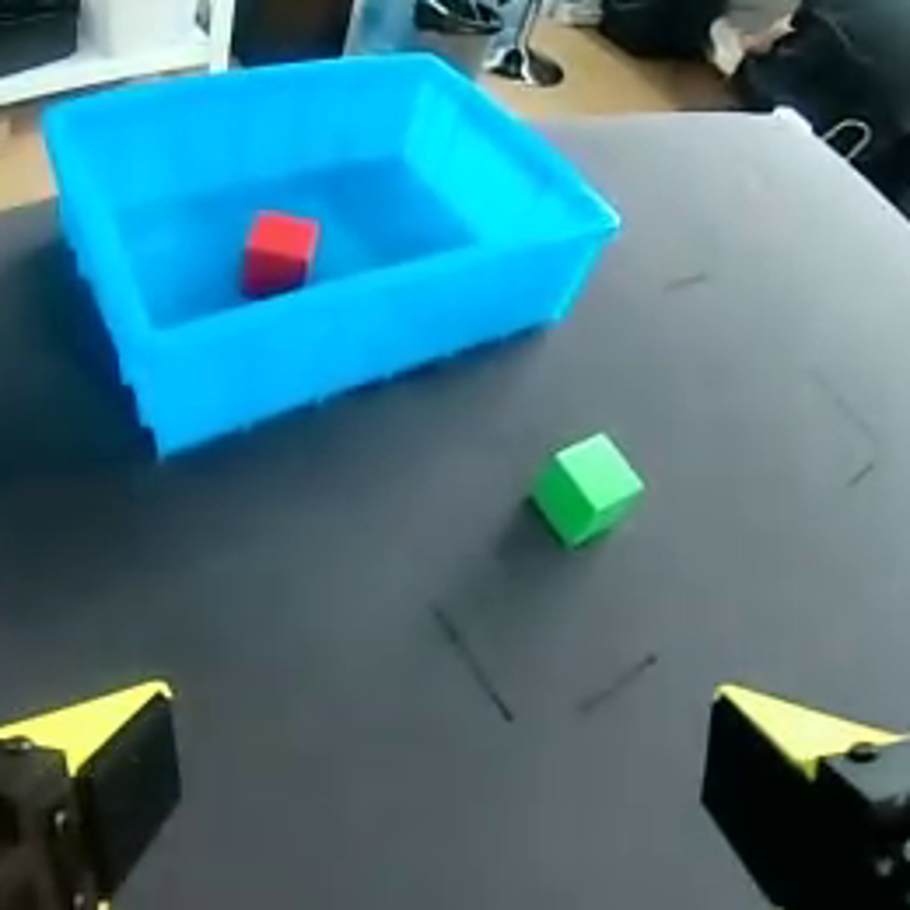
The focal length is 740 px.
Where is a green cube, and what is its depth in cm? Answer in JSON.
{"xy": [589, 488], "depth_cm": 28.2}
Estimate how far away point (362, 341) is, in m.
0.292
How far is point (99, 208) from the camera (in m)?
0.251
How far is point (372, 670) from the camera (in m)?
0.249
